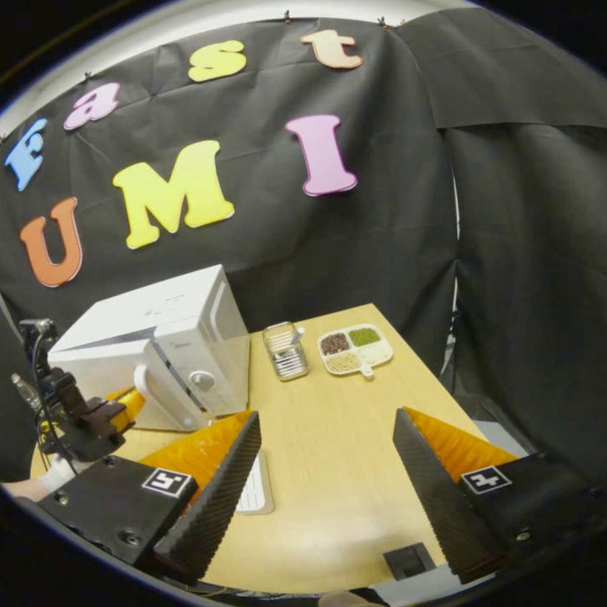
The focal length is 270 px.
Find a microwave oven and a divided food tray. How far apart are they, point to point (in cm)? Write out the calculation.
Microwave oven: pixel (163, 346), depth ≈ 36.2 cm
Divided food tray: pixel (355, 348), depth ≈ 60.7 cm
Gap across the image ≈ 32.6 cm
Depth gap = 60.7 - 36.2 = 24.5 cm
Total distance = √(gap across the image² + depth gap²) = √(32.6² + 24.5²) = 40.8 cm
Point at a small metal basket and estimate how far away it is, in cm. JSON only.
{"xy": [285, 350], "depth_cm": 56.2}
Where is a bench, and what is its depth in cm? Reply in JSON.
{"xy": [332, 437], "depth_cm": 40.6}
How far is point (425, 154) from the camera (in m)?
0.71
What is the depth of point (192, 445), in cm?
9.7
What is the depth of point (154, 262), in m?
0.72
